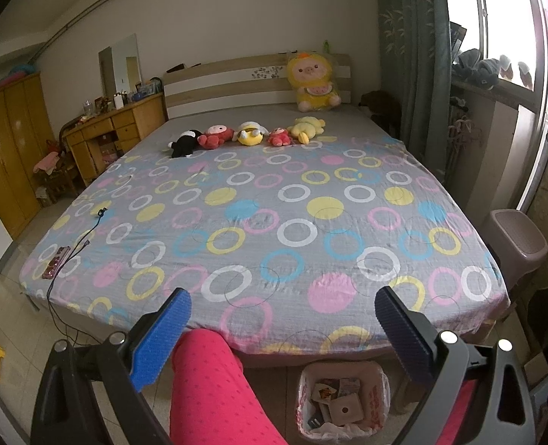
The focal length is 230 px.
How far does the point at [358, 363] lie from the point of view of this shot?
It's roughly 20.2 inches from the lens.

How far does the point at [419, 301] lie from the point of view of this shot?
It's roughly 15.8 inches from the lens.

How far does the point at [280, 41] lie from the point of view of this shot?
It's roughly 63.8 inches from the lens.

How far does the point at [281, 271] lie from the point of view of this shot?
It's roughly 20.2 inches from the lens.

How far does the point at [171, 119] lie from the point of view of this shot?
It's roughly 79.7 inches from the lens.

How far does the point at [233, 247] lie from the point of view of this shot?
It's roughly 23.2 inches from the lens.

